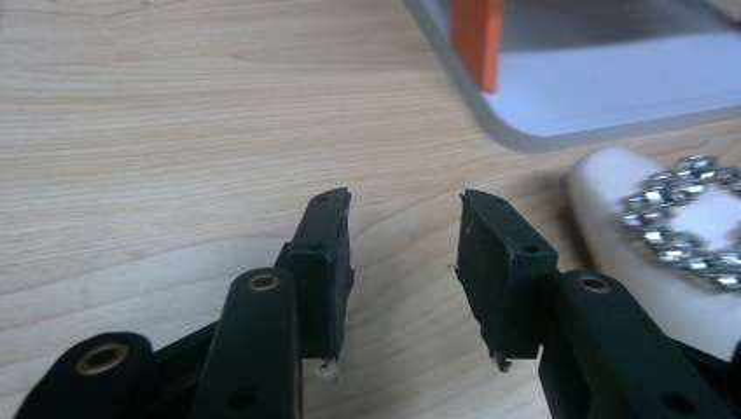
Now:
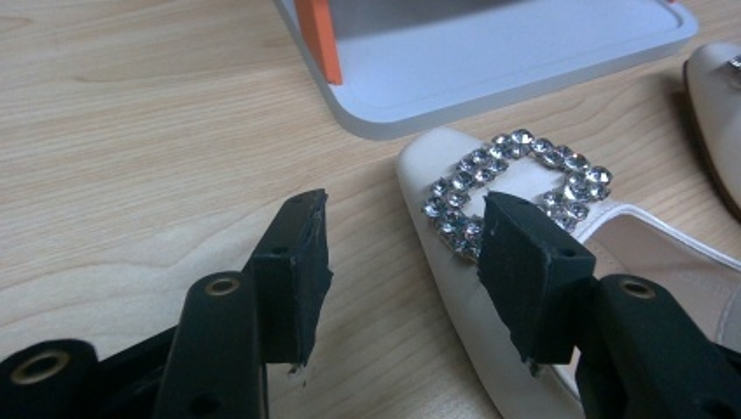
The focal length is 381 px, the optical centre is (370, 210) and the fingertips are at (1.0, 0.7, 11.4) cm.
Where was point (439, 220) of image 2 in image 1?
[643, 231]
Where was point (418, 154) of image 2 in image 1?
[598, 168]
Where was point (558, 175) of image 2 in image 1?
out of view
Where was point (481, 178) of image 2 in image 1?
[677, 198]
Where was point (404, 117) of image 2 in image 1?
[557, 134]
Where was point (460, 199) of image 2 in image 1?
[664, 215]
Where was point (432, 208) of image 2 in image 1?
[634, 220]
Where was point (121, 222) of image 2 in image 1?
[287, 198]
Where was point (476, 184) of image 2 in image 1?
[674, 202]
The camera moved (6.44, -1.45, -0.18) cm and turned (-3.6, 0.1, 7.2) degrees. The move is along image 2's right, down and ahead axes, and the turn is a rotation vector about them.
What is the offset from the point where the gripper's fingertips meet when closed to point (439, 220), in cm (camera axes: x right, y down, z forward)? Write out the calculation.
Same point in image 1: (643, 231)
Lens distortion: small
Without the rotation = (643, 231) rotated by (3.6, -0.1, -7.2) degrees = (641, 173)
Shift in x = 641 - 439 = 202 px
Pixels from centre = 641 - 370 = 271 px
Depth = (focal length * move right - pixels from centre * move ahead) / shift = (381 * 6.44 - 271 * (-0.18)) / 202 = (2453.64 - (-48.78)) / 202 = 2502.42 / 202 = 12.4 cm
Right of the camera = (x - centre x) * depth / focal length = (439 - 370) * 12.4 / 381 = 2.2 cm
Down from the camera = (y - centre y) * depth / focal length = (220 - 210) * 12.4 / 381 = 0.3 cm
Offset = (right, down, depth) - fingertips = (2.2, 0.3, 12.4) - (1.0, 0.7, 11.4) = (1.2, -0.4, 1.0) cm
If I closed now, would that point be between the fingertips? maybe
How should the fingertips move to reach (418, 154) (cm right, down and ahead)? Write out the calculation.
Same point in image 1: (598, 168)
Lens distortion: small
Without the rotation = (598, 168) rotated by (3.6, -0.1, -7.2) degrees = (591, 115)
Shift in x = 591 - 418 = 173 px
Pixels from centre = 591 - 370 = 221 px
Depth = (focal length * move right - pixels from centre * move ahead) / shift = (381 * 6.44 - 221 * (-0.18)) / 173 = (2453.64 - (-39.78)) / 173 = 2493.42 / 173 = 14.4 cm
Right of the camera = (x - centre x) * depth / focal length = (418 - 370) * 14.4 / 381 = 1.8 cm
Down from the camera = (y - centre y) * depth / focal length = (154 - 210) * 14.4 / 381 = -2.1 cm
Offset = (right, down, depth) - fingertips = (1.8, -2.1, 14.4) - (1.0, 0.7, 11.4) = (0.8, -2.8, 3.0) cm
If I closed now, would that point be between the fingertips? no
